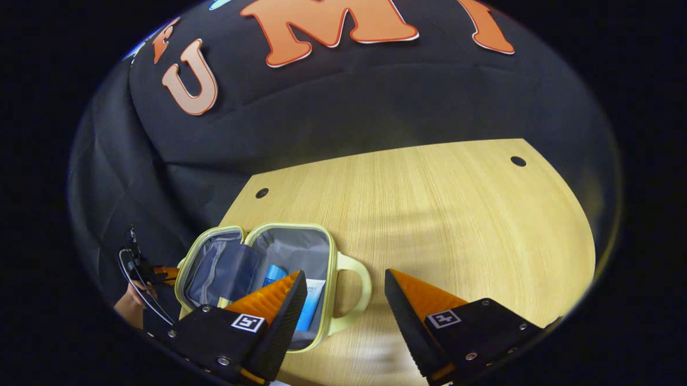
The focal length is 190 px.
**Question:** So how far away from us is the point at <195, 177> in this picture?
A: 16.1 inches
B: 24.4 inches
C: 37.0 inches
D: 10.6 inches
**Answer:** B

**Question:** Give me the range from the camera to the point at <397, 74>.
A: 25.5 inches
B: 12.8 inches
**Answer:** B

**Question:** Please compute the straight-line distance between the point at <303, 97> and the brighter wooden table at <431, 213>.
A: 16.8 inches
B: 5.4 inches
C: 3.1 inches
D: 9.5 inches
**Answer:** A

